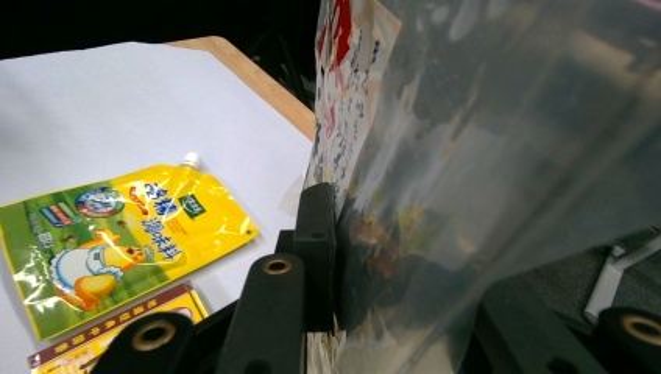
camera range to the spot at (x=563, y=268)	142.5 cm.
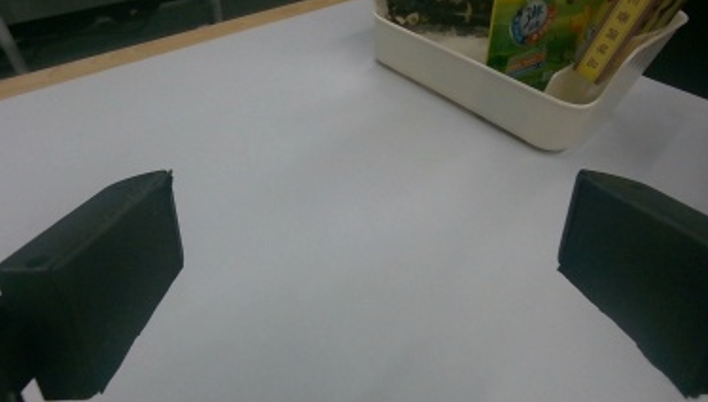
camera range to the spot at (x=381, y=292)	23.6 cm.
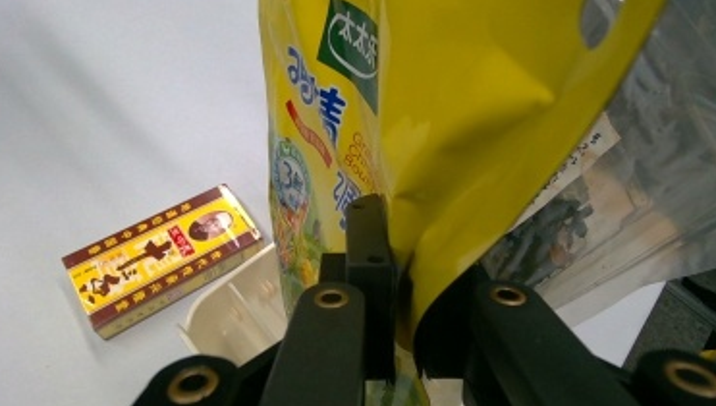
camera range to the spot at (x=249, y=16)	49.3 cm.
